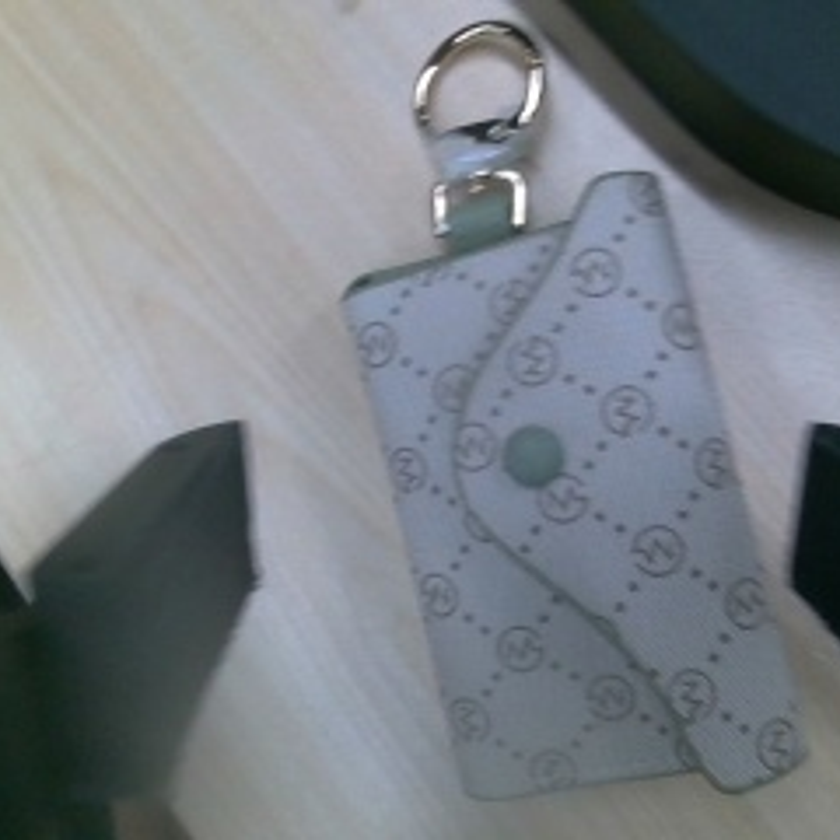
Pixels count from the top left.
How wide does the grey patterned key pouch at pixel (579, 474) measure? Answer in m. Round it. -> 0.06
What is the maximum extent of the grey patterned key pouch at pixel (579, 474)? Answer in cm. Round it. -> 10
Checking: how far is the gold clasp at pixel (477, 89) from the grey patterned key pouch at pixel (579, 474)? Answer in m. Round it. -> 0.08
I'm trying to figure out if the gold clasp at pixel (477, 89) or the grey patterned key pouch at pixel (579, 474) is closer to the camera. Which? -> grey patterned key pouch
